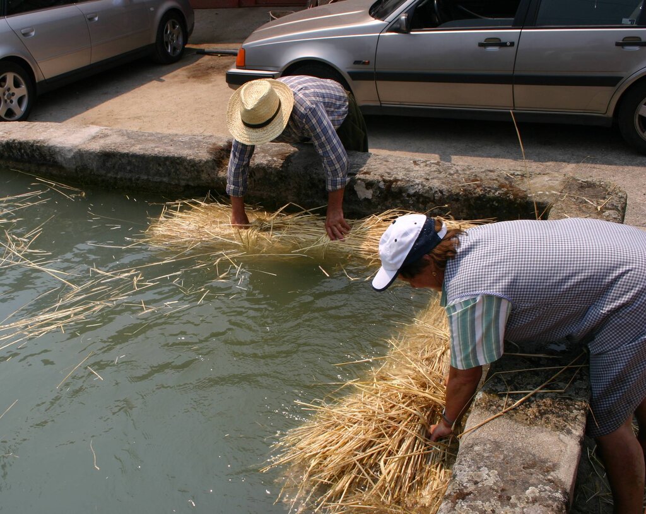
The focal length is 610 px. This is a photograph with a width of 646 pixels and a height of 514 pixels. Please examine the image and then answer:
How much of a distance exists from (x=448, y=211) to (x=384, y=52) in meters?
2.56

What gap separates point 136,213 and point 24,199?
44.2 inches

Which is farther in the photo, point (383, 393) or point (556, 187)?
point (556, 187)

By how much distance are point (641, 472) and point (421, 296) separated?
1.82m

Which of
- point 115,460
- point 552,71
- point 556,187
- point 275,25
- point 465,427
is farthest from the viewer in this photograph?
point 275,25

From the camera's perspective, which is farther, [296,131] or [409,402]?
[296,131]

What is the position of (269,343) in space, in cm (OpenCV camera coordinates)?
(-32, 52, 371)

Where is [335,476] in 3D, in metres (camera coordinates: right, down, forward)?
(0.06, 1.01, 2.82)

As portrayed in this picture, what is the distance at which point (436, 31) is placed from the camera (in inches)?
237

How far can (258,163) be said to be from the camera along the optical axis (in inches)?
189

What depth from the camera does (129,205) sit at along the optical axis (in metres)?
5.27

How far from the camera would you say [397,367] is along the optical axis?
3.42 metres

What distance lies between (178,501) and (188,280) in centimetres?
178

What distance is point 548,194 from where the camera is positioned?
3971mm

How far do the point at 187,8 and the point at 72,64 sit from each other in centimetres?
258

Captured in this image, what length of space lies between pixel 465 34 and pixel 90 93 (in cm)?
552

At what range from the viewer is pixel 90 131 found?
5.62 meters

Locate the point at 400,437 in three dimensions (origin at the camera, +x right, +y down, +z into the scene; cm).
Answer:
(36, 84, 285)

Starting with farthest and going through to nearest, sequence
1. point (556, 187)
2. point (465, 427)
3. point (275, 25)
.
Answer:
1. point (275, 25)
2. point (556, 187)
3. point (465, 427)

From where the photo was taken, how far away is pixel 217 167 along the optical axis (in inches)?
199

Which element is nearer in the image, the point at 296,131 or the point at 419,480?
the point at 419,480

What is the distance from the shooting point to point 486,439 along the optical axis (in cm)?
229

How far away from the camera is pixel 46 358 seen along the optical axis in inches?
145
